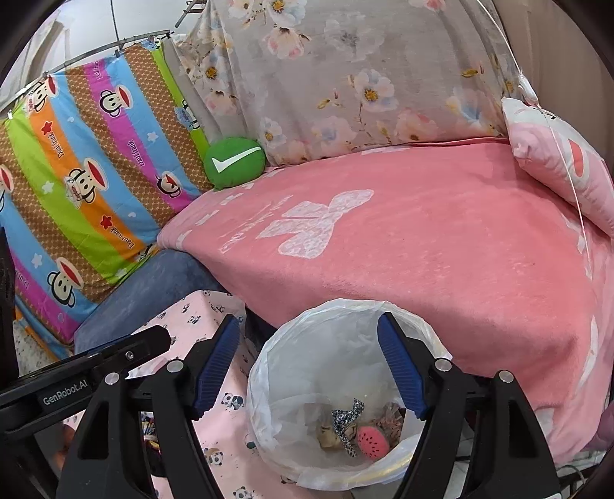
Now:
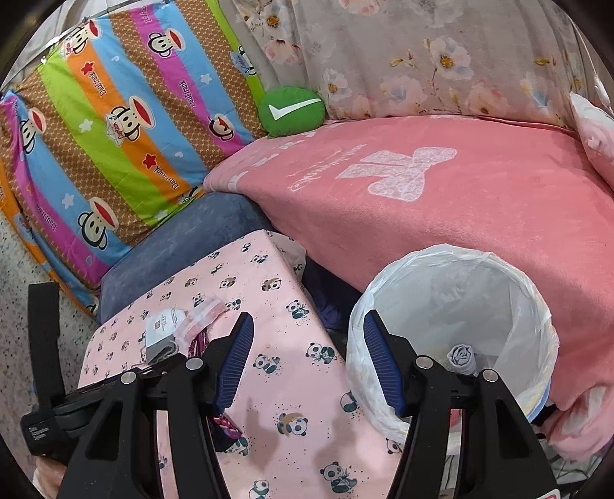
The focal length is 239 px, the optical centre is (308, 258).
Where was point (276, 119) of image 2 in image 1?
[220, 172]
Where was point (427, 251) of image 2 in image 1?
[320, 307]
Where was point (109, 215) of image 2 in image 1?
[74, 275]
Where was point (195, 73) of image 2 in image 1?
[142, 132]
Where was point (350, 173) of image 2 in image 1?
[269, 232]
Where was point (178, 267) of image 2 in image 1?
[135, 326]
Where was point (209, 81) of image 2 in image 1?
[156, 139]
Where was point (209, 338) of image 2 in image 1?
hidden
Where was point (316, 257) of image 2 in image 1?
[254, 309]
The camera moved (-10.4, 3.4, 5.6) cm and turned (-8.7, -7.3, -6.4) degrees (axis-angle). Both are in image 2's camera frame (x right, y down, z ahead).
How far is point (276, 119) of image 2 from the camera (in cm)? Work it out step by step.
Match in image 1: (220, 172)
Lens distortion: too large to triangulate
Depth ~ 109.3 cm
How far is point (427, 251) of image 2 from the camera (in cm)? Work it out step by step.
Match in image 1: (320, 307)
Lens distortion: too large to triangulate
Depth ~ 29.5 cm
